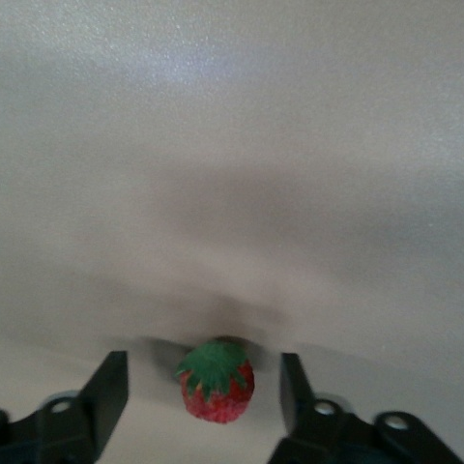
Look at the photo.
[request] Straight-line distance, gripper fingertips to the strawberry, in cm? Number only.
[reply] 1.9
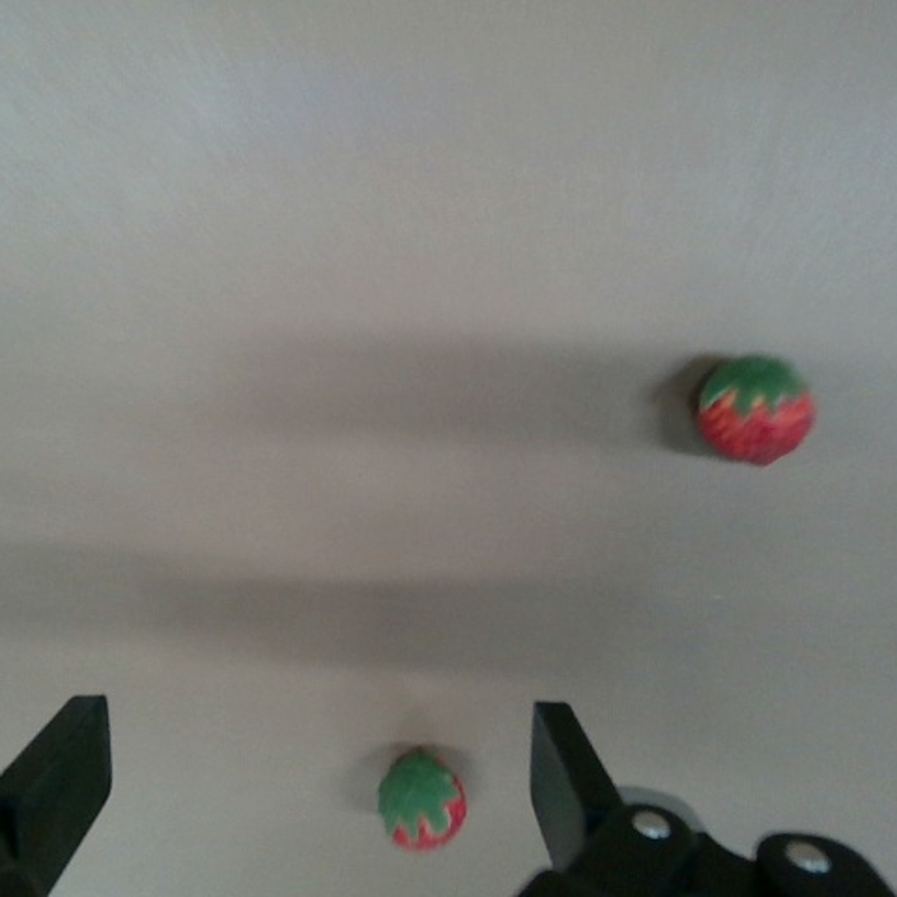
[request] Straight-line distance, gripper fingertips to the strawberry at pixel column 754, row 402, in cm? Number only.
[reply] 14.7
